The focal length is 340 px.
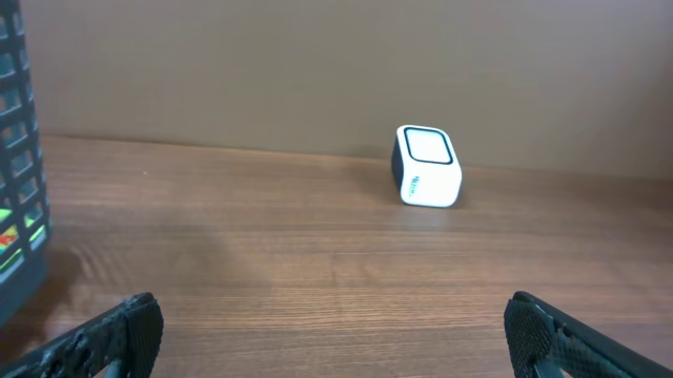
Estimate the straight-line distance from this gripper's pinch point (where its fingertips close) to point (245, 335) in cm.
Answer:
22.4

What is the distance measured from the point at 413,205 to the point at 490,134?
266mm

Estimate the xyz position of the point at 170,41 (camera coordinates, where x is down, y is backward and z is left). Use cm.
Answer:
(-22.5, -51.3, 25.2)

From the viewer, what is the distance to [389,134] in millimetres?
637

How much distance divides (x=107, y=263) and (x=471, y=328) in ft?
1.185

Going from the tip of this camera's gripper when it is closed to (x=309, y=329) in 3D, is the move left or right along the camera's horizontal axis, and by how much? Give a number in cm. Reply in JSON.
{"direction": "left", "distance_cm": 2.4}

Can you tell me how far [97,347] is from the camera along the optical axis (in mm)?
70

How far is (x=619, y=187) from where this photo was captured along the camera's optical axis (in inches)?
27.42

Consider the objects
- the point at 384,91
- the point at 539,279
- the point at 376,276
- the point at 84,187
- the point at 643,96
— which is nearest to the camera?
the point at 376,276

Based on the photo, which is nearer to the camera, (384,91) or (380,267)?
(380,267)

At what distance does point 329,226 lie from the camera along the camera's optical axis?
1.452ft

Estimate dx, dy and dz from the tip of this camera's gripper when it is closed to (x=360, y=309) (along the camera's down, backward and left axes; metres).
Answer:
(0.081, -0.232, -0.023)

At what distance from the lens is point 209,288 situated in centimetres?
32.5

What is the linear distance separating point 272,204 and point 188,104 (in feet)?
0.802

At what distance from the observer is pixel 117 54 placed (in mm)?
512

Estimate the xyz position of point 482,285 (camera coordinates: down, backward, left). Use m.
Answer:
(0.107, -0.381, -0.162)

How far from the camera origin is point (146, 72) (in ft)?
1.742

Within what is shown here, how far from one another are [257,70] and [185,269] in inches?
13.54

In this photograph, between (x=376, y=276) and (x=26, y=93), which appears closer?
(x=26, y=93)

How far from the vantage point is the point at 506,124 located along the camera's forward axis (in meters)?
0.655

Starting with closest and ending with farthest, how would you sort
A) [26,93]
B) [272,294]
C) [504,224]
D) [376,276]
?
[26,93] → [272,294] → [376,276] → [504,224]

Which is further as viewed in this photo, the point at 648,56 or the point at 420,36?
the point at 648,56

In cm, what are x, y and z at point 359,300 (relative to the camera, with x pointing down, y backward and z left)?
(11.0, -33.7, -2.1)

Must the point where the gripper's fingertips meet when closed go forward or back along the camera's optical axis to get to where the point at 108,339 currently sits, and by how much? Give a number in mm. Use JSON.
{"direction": "back", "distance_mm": 21}

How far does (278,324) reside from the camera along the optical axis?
0.982 feet

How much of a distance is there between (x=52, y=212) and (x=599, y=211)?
808mm

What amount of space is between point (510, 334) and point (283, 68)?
21.07 inches
